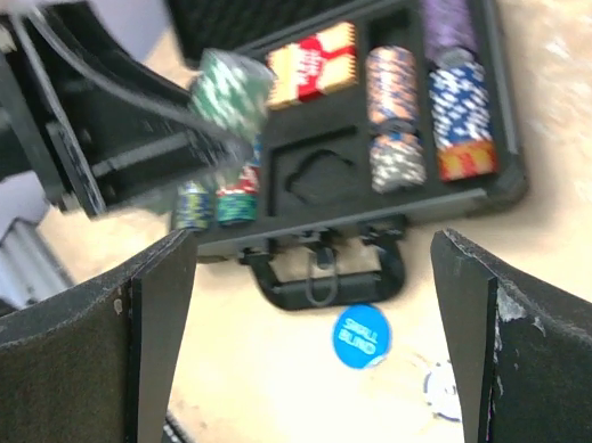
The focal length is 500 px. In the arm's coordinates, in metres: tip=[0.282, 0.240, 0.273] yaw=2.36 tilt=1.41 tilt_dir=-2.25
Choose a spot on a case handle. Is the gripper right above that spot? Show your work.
Case handle: pixel (371, 287)
Spot straight below the gripper: (503, 357)
Error right in the picture ≈ -0.087 m
Error up in the picture ≈ 0.057 m
Picture right, in the arm's axes = (cos(yaw), sin(yaw)) = (cos(2.36), sin(2.36)) = (-0.710, 0.704)
Picture up, in the arm's axes = (-sin(yaw), cos(yaw)) = (-0.704, -0.710)
Move = error right × picture right + error up × picture up = -0.087 × (-0.710, 0.704) + 0.057 × (-0.704, -0.710) = (0.022, -0.102) m
Target = tip + move = (0.282, 0.240) + (0.022, -0.102) = (0.304, 0.138) m
Length of the move = √(0.022² + (-0.102)²) = 0.104 m
Lined up (within 0.02 m)? 0.104 ≥ 0.02, so no
